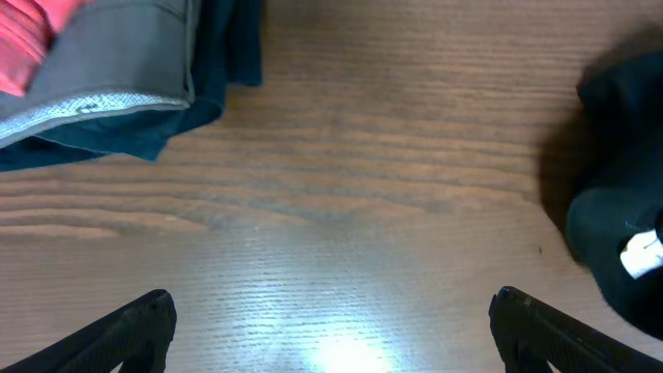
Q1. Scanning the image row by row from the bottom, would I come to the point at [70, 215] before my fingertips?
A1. no

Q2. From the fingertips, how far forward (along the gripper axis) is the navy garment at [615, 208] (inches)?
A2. 5.2 inches

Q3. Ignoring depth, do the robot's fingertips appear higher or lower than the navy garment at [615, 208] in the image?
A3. lower

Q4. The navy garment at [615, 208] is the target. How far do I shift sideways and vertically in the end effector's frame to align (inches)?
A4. 7.8 inches right, then 1.8 inches down

